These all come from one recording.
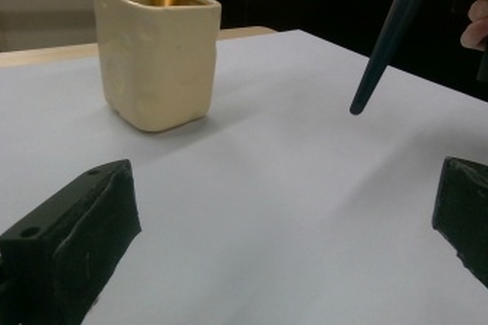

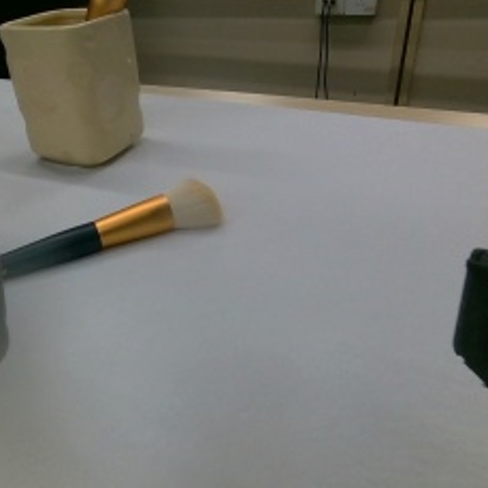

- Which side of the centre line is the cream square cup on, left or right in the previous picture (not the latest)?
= left
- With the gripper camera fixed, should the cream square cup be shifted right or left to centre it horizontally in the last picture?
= right
